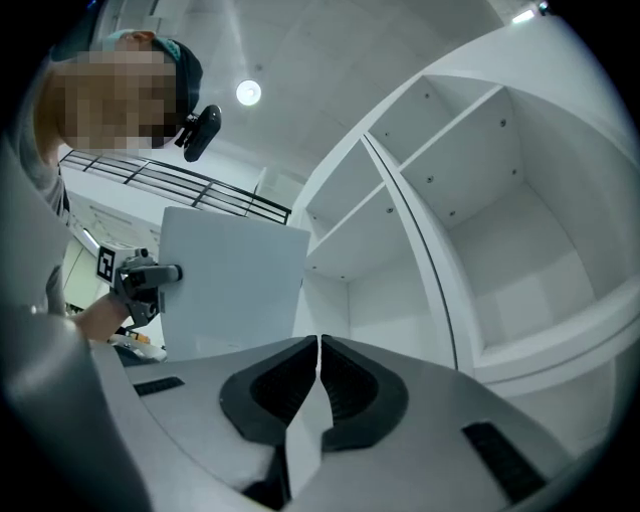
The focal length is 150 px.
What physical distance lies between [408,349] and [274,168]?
3946mm

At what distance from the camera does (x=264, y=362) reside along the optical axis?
64 mm

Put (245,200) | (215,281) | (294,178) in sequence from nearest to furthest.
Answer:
(215,281) → (245,200) → (294,178)

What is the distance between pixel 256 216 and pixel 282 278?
8.894ft

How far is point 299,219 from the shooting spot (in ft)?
2.170

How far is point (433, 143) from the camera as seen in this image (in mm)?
180

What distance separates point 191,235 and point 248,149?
3883mm

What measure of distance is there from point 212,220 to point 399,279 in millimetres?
481

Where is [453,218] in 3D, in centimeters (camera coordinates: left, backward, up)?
(-33.1, -30.0, 9.4)

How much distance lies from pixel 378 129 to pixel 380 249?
0.391 metres

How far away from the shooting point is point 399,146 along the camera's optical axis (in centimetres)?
42.1

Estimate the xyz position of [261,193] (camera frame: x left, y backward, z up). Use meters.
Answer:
(1.312, -3.173, 1.406)

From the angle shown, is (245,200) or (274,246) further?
(245,200)

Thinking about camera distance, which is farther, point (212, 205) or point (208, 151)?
point (208, 151)

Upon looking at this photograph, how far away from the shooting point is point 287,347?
0.291ft

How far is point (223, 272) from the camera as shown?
20.6 centimetres

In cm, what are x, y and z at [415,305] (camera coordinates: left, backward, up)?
(-25.7, -35.8, -13.2)

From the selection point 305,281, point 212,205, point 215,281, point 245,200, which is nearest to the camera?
point 215,281

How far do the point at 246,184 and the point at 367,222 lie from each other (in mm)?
3345

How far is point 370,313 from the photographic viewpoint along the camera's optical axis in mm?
479

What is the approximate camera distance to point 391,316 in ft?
1.343

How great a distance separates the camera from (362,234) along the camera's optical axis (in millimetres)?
381

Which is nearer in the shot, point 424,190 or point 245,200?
point 424,190
